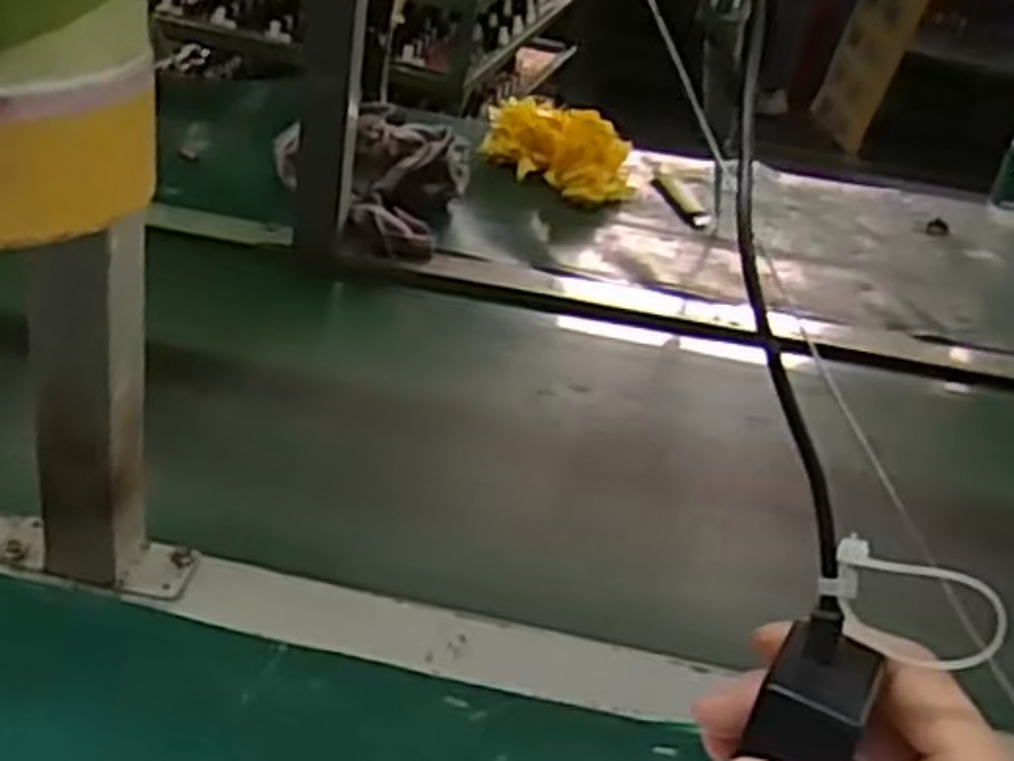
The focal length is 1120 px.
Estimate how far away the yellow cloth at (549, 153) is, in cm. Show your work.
Opposite edges: (481, 152), (635, 188)
Actual size ≈ 16.6 cm
Apparent size = √((635 - 481)² + (188 - 152)²) = 158 px
Depth = focal length · actual size / apparent size = 1120 · 16.6 / 158 = 117.7 cm
